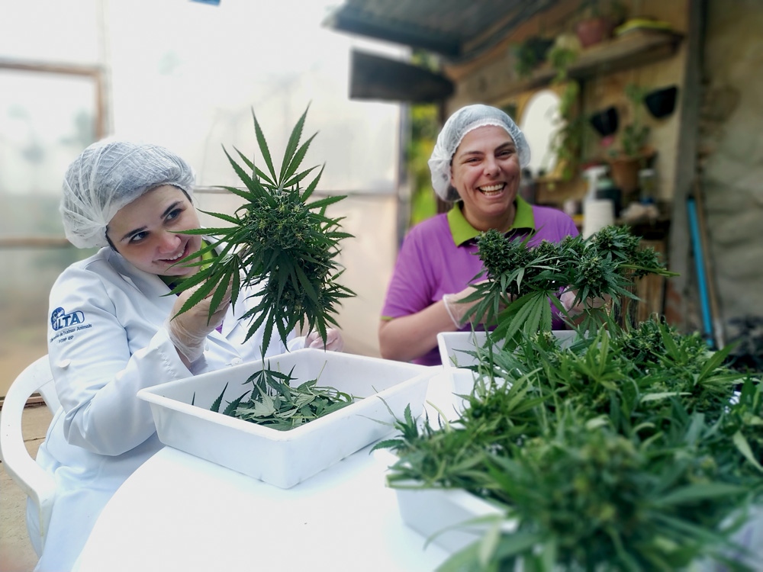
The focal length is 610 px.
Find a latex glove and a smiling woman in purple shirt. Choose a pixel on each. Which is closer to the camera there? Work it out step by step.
Latex glove: pixel (194, 323), depth ≈ 96.5 cm
Smiling woman in purple shirt: pixel (452, 235), depth ≈ 147.0 cm
Compare the depths: 96.5 < 147.0
Answer: latex glove
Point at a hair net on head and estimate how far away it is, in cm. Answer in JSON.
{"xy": [114, 184], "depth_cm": 104.4}
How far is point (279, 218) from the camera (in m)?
0.838
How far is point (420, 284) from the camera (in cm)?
145.8
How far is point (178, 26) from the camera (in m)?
1.702
